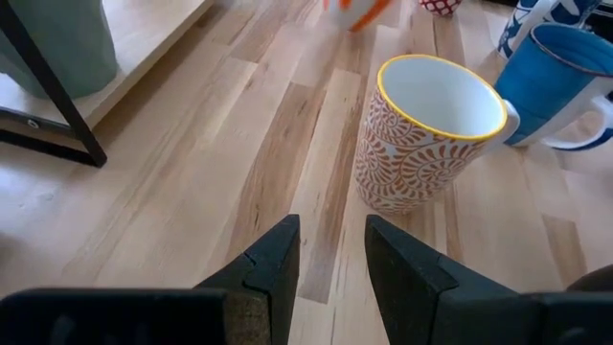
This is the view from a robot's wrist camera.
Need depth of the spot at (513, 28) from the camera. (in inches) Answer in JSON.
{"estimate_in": 17.0}
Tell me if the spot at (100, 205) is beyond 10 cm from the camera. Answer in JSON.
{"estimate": true}
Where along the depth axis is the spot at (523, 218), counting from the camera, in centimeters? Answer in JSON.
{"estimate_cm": 28.3}
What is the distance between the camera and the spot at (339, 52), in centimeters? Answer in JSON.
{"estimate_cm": 41.0}
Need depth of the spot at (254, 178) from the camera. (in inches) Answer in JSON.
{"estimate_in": 10.6}
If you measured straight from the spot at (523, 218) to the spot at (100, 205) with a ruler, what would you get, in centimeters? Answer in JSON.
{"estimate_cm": 36.0}
